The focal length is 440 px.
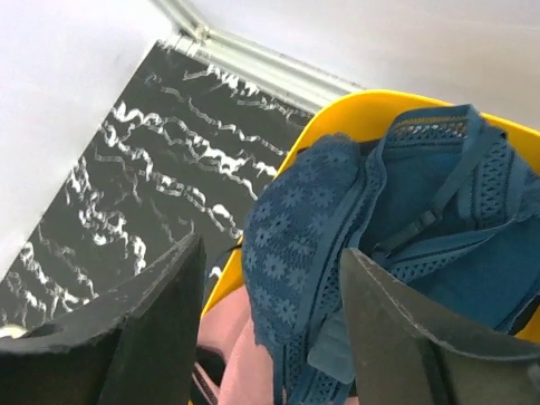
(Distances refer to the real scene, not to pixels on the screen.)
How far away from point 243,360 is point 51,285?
41.7 cm

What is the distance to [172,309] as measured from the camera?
3.48 inches

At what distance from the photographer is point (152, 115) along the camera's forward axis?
616 millimetres

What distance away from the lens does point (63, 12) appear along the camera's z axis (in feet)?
1.82

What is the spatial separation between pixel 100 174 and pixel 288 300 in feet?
1.52

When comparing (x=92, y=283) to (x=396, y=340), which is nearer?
(x=396, y=340)

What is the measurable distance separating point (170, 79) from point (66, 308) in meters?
0.34

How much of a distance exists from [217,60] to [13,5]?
248mm

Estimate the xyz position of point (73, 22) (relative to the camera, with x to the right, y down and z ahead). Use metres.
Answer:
(-0.258, -0.235, 0.569)

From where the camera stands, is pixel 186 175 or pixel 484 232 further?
pixel 186 175

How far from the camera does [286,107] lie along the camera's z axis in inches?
20.19

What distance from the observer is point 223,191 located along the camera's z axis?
519 millimetres

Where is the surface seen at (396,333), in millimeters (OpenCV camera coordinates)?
(22, 23, 76)

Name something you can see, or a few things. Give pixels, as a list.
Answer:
- blue lace bra [420, 230]

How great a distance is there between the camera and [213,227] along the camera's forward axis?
1.675 feet

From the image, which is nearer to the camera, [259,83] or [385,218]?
[385,218]

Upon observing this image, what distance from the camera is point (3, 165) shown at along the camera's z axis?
23.32 inches

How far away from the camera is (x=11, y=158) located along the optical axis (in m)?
0.60
